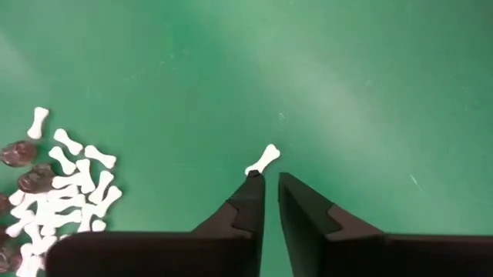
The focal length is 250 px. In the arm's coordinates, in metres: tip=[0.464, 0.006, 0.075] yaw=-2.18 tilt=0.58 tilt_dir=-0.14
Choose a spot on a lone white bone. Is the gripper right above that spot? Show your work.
Lone white bone: at (263, 159)
Going straight down, the gripper lands at: (289, 180)
Offset right in the image ≈ -0.016 m
Offset up in the image ≈ 0.014 m
Image right, in the arm's axes = (cos(yaw), sin(yaw)) = (cos(-2.18), sin(-2.18)) = (-0.572, -0.820)
Image up, in the arm's axes = (-sin(yaw), cos(yaw)) = (0.820, -0.572)
Move = offset right × image right + offset up × image up = -0.016 × (-0.572, -0.820) + 0.014 × (0.820, -0.572) = (0.021, 0.005) m
Goal = tip + move = (0.464, 0.006) + (0.021, 0.005) = (0.485, 0.011) m
Length of the move = √(0.021² + 0.005²) = 0.022 m
Lined up (within 0.02 m)? 0.022 ≥ 0.02, so no
